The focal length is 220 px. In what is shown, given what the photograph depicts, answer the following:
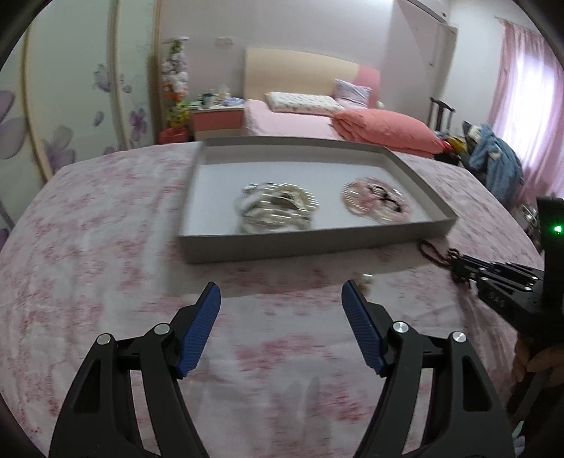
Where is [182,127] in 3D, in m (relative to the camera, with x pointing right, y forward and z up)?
(-0.925, 1.729, 0.953)

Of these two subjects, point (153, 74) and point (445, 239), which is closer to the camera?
point (445, 239)

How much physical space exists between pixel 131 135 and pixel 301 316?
1734 mm

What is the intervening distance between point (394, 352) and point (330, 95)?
2416 mm

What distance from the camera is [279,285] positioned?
0.172 meters

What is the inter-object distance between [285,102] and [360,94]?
3.013ft

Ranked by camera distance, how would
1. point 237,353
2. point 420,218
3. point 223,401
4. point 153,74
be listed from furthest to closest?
point 153,74 > point 420,218 > point 237,353 > point 223,401

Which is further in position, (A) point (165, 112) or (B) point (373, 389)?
(A) point (165, 112)

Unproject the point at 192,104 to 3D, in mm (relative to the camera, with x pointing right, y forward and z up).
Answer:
(-820, 1649, 1147)

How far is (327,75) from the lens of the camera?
1.781 m

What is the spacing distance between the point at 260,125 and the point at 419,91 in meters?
2.390

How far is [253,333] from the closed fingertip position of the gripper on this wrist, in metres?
0.045

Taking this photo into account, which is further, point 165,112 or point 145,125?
point 165,112

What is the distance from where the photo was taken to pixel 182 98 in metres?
1.601

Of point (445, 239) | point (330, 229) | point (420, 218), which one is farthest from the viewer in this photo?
point (420, 218)

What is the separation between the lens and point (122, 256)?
0.169 m

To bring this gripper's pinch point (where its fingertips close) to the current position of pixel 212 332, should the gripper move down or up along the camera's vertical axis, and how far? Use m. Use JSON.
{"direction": "down", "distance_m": 0.038}

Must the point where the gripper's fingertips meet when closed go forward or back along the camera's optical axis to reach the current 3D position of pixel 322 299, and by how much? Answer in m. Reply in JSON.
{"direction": "forward", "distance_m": 0.035}

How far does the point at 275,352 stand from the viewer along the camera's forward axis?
0.431 ft

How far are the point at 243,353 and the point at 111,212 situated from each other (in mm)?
229

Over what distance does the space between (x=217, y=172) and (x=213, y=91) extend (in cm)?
203.5

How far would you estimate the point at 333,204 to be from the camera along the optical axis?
25.7cm

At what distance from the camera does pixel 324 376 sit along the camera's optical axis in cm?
12.1

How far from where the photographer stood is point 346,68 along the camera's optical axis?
174.7 cm

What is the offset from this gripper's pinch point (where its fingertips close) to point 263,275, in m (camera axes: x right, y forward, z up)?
(-0.015, 0.047, -0.004)

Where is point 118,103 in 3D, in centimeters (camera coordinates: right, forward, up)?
(-105.9, 93.4, 81.8)

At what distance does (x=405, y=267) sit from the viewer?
0.645ft
